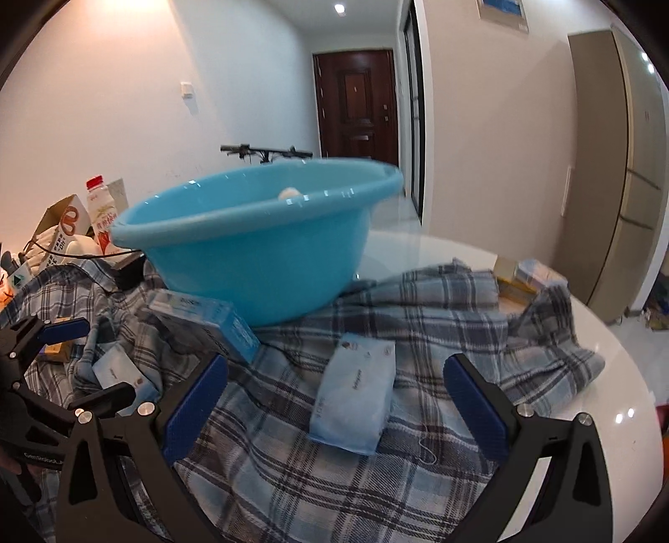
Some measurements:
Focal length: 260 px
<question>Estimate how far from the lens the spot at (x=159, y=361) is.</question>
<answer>17.8 cm</answer>
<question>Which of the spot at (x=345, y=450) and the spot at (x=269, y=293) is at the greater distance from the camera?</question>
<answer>the spot at (x=269, y=293)</answer>
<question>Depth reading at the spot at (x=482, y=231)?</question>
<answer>133.2 cm</answer>
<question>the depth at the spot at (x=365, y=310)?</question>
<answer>21.5 cm</answer>
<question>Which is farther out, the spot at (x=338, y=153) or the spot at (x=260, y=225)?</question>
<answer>the spot at (x=338, y=153)</answer>
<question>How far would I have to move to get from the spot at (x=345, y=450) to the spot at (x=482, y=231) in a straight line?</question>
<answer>154.3 cm</answer>
